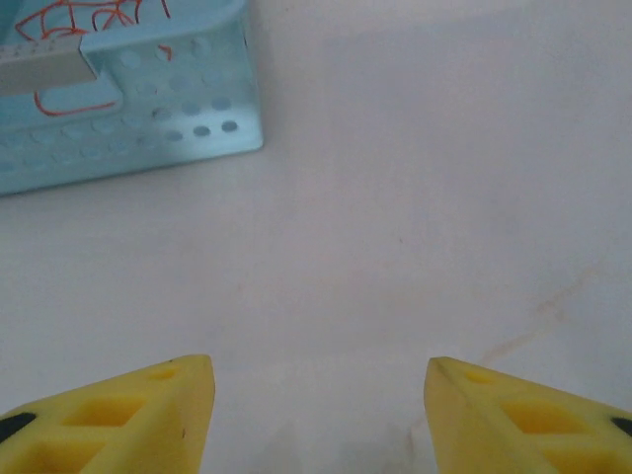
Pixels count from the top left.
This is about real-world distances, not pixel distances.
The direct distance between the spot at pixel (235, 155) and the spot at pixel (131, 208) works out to 63 millimeters.
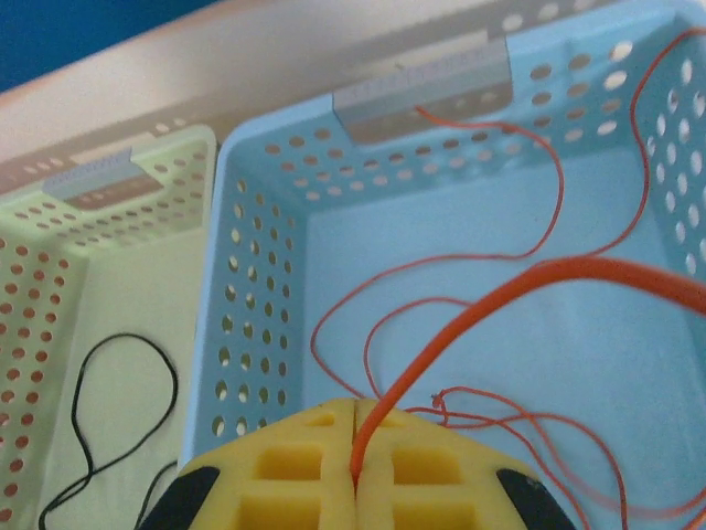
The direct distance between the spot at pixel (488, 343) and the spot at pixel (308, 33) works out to 177 millimeters.
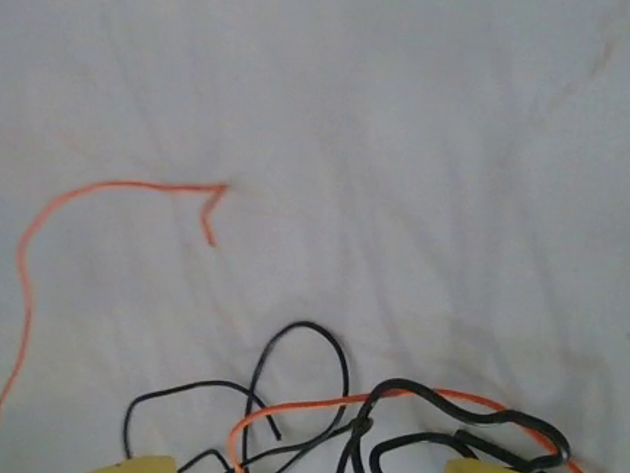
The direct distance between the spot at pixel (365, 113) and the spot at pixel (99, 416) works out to 179 millimeters.
